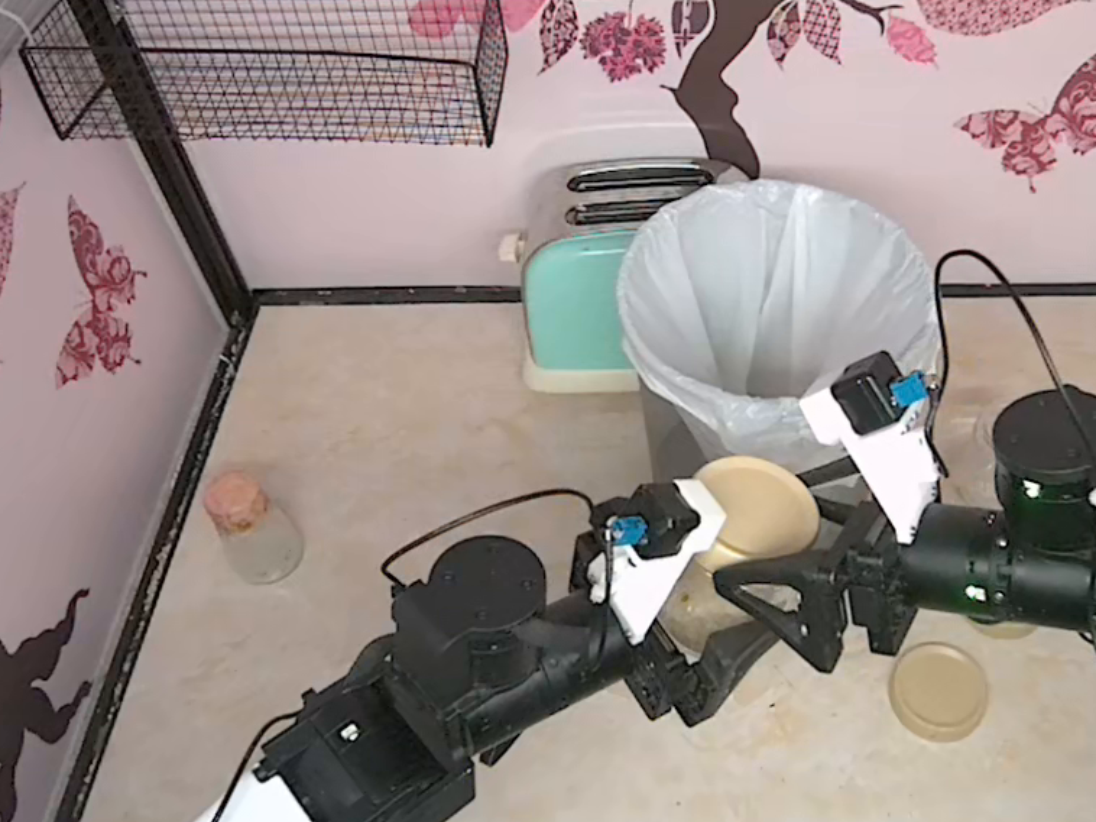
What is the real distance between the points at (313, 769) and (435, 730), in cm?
5.9
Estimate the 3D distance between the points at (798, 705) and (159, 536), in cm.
68.2
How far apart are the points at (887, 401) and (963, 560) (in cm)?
9.1
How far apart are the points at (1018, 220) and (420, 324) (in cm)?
69.6
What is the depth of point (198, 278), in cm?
119.3
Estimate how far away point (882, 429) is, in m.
0.524
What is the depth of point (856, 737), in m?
0.902
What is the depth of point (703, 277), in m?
0.965
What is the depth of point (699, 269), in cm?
95.6
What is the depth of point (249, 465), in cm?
108.3
